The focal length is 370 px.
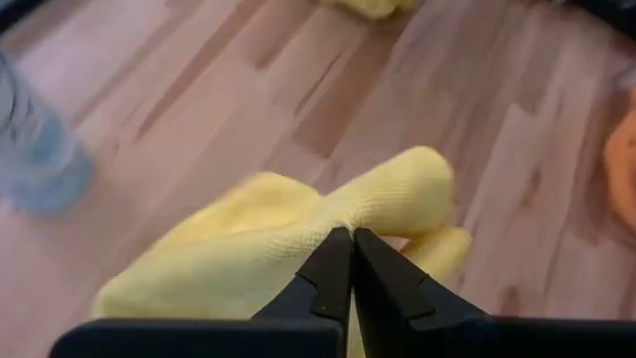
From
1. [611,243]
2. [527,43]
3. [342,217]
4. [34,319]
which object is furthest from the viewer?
[527,43]

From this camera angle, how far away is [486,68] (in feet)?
1.298

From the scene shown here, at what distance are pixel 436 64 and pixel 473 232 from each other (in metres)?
0.178

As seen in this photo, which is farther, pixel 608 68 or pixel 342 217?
pixel 608 68

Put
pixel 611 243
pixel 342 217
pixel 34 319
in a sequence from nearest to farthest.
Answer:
pixel 342 217 < pixel 34 319 < pixel 611 243

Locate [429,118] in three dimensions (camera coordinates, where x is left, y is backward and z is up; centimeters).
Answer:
(-10.9, -35.7, 5.8)

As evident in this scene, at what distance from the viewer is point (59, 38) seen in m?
0.305

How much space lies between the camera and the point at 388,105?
0.352 metres

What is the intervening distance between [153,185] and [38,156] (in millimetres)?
87

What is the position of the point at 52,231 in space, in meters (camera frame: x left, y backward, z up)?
(0.185, -0.255, -0.037)

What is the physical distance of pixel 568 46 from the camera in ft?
1.431

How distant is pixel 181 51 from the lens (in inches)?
12.80

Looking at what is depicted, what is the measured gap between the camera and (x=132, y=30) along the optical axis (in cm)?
32.2

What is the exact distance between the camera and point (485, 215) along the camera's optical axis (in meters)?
0.333

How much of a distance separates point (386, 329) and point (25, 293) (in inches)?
10.68

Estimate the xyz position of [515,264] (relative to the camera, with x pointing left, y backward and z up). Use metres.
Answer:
(-0.175, -0.322, -0.076)

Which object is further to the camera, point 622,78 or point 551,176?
point 622,78

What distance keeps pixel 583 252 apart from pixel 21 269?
459mm

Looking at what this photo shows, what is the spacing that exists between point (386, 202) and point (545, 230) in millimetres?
287

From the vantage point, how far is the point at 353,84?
0.352 m

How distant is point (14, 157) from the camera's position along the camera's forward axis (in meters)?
0.187

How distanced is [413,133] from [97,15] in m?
0.301

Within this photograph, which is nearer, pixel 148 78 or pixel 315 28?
pixel 148 78
